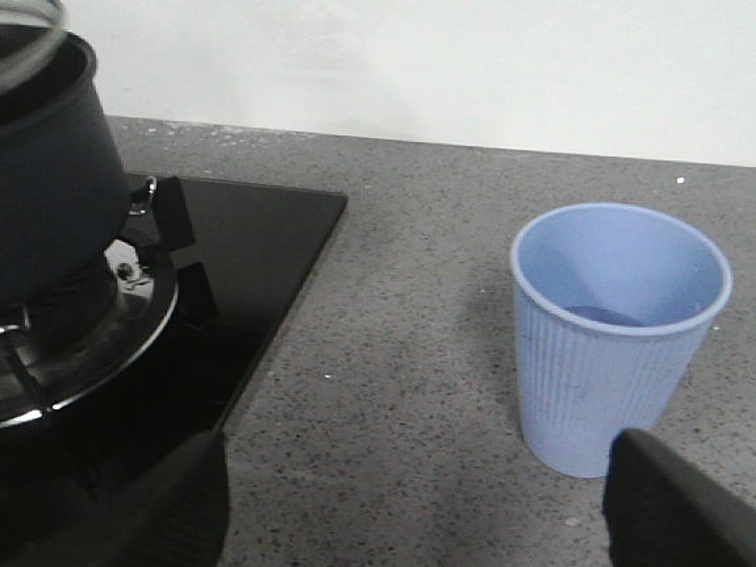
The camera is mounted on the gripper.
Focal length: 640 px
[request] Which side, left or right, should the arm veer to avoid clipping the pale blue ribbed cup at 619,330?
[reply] left
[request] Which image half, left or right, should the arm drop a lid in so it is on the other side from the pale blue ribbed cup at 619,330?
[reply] left
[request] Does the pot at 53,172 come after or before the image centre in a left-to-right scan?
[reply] before
